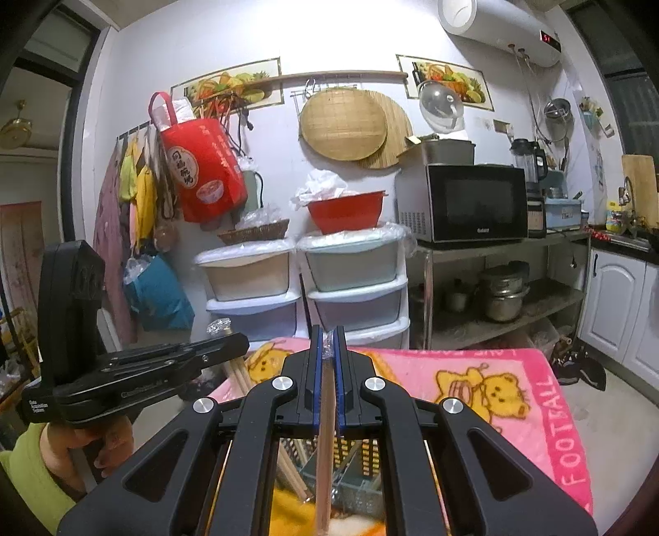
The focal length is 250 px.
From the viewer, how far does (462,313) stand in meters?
1.03

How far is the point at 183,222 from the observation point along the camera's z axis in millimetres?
1020

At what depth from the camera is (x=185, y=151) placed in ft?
2.32

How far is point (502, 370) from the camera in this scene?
1.477 feet

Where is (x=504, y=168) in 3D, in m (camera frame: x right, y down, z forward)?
(0.614, -0.356, 0.660)

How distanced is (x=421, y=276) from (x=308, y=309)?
593mm

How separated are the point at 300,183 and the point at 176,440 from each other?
3.584ft

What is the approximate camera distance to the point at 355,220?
2.632 ft

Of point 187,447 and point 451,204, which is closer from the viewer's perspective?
point 187,447

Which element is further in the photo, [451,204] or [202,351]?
[451,204]

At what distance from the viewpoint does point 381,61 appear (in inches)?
36.70

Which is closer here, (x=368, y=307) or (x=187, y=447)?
(x=187, y=447)

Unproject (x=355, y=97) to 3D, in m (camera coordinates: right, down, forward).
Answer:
(0.131, -0.791, 0.948)

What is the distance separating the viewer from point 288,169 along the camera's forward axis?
1.03 m

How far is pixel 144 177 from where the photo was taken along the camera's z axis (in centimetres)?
89.4

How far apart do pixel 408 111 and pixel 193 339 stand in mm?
1585

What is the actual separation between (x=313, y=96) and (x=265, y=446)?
1219 mm
